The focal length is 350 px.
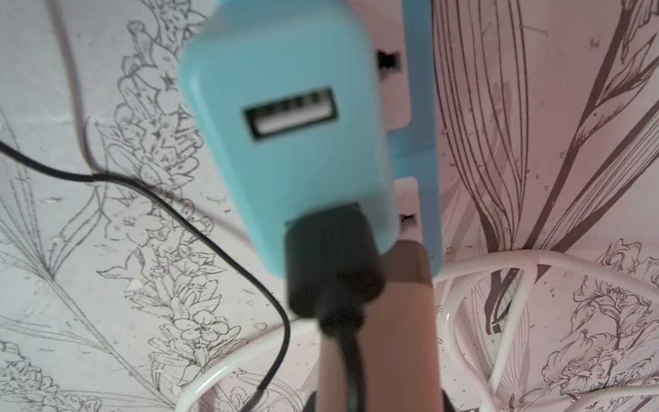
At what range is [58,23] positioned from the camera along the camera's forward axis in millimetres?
108

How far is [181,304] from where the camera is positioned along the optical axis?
0.547ft

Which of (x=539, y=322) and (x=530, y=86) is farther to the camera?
(x=539, y=322)

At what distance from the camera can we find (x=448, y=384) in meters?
0.234

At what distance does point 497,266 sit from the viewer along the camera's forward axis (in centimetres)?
16.4

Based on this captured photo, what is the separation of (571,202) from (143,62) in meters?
0.188

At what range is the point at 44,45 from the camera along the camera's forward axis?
111mm

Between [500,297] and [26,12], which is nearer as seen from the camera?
[26,12]

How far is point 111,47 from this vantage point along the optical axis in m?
0.112

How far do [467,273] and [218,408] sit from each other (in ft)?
0.531

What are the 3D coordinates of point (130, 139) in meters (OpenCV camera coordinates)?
(-0.065, -0.020, 0.127)

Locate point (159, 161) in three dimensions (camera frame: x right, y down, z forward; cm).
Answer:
(-5.8, -1.4, 13.1)

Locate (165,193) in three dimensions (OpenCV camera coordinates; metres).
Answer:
(-0.059, -0.004, 0.138)

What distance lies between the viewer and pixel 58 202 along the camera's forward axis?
136 millimetres

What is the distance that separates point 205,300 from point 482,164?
0.137 meters

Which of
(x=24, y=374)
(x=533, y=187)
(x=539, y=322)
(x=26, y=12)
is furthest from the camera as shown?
(x=539, y=322)

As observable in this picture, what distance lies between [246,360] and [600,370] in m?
0.277

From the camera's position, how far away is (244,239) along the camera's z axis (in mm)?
152

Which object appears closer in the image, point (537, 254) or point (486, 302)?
point (537, 254)

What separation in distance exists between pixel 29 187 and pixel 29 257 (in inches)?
1.19

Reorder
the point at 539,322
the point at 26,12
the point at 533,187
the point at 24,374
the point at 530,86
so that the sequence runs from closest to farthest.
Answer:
the point at 26,12 → the point at 530,86 → the point at 533,187 → the point at 24,374 → the point at 539,322

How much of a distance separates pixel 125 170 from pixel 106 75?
1.18 inches

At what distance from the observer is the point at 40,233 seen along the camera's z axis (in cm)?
14.2
